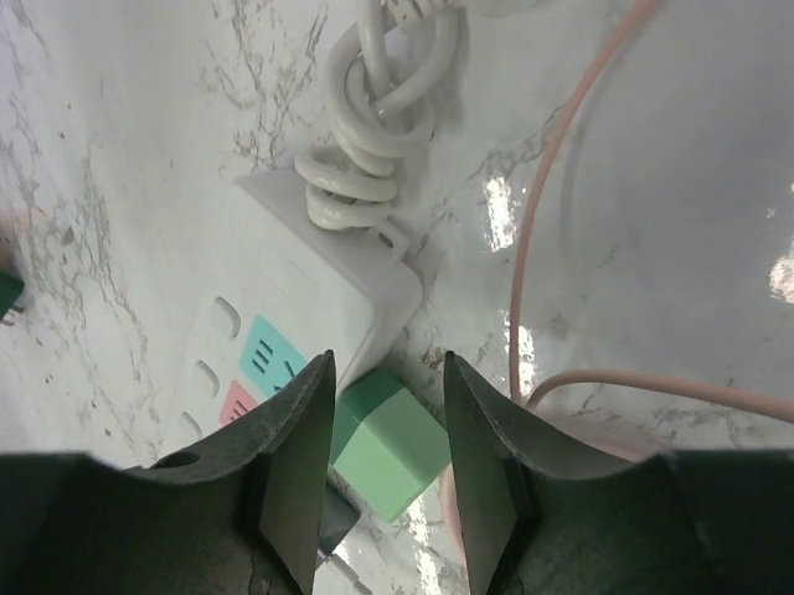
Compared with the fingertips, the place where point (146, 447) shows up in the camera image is lower.
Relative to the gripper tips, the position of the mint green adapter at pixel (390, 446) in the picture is lower.
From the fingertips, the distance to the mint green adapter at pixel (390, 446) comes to 1.5in.
